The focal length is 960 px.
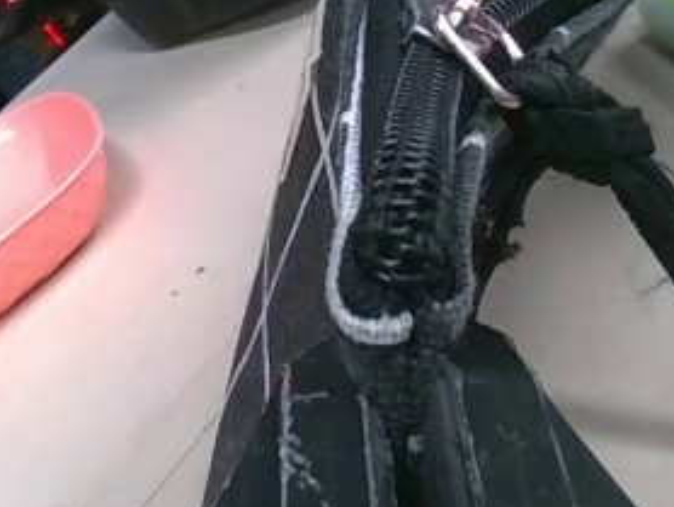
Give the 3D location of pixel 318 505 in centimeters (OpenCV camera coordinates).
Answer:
(-0.1, 1.8, 6.6)

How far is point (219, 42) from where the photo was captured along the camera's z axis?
19.04 inches

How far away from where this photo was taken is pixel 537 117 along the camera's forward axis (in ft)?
0.318

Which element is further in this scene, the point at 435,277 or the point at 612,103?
the point at 612,103

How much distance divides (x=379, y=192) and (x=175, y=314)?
225 millimetres

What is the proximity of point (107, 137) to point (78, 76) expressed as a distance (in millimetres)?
131

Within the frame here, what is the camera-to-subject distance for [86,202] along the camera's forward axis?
1.170 ft

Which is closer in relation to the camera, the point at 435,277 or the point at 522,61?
the point at 435,277

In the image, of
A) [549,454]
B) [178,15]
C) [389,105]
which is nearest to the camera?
[549,454]

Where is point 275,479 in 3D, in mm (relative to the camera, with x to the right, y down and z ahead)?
(-5, 16, 69)

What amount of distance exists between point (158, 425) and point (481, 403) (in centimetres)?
19.0

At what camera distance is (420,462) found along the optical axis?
0.244 ft

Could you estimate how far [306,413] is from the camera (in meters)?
0.074

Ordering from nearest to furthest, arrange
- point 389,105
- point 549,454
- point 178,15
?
point 549,454
point 389,105
point 178,15

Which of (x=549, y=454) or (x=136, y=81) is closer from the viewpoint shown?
(x=549, y=454)

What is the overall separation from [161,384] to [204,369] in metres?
0.015

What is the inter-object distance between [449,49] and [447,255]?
0.087 ft

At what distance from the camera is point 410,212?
76 millimetres

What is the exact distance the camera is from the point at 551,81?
0.097 meters

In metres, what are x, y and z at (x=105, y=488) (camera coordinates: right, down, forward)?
(-0.060, 0.061, 0.243)

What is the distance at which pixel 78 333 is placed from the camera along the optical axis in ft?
1.054

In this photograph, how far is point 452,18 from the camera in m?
0.094

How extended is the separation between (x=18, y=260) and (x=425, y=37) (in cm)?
28.0
